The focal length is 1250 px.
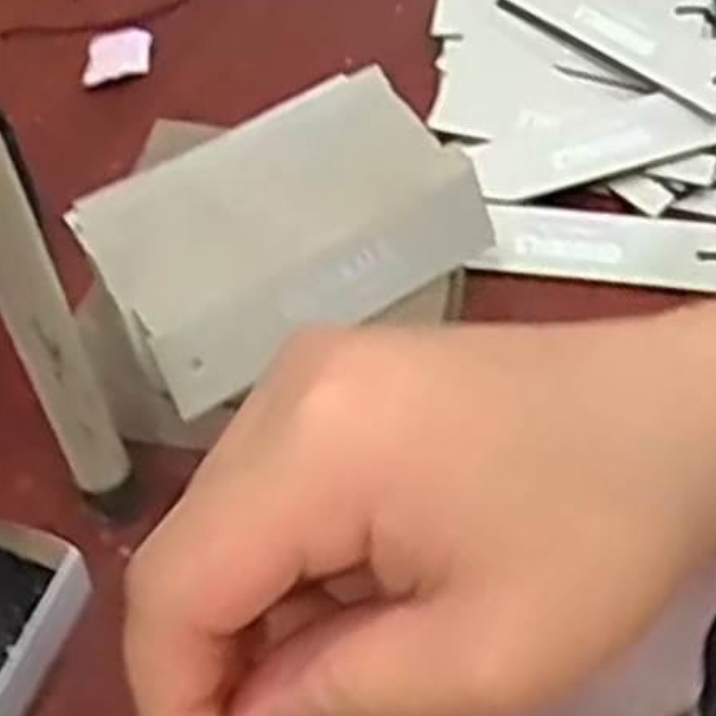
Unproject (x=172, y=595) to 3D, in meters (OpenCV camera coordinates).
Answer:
(-0.031, 0.039, 0.208)

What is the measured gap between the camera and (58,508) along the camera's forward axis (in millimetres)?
461

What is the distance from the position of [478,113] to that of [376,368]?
0.372 m

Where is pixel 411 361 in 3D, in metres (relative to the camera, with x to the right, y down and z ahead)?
(0.009, 0.001, 0.216)

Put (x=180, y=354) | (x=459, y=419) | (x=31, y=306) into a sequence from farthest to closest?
(x=180, y=354)
(x=31, y=306)
(x=459, y=419)

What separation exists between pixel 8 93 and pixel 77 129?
5.3 cm

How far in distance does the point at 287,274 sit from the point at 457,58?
21.5 centimetres

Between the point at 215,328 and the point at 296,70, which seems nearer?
the point at 215,328

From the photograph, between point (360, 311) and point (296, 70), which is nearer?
point (360, 311)

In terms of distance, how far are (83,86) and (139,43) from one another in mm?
39

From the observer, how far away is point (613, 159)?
0.539m

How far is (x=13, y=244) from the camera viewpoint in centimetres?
34.8

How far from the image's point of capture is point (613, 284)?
1.710 ft

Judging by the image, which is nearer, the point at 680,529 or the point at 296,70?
the point at 680,529

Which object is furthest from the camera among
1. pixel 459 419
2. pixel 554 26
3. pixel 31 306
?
pixel 554 26

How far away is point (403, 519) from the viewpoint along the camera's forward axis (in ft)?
0.673

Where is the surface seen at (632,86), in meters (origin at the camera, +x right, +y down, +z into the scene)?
(0.123, -0.122, 0.555)

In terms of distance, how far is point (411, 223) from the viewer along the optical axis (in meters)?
0.436

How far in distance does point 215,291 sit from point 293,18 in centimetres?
29.6

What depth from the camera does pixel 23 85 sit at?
0.614 m

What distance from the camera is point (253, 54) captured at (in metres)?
0.638

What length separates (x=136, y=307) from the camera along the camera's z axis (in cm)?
40.2
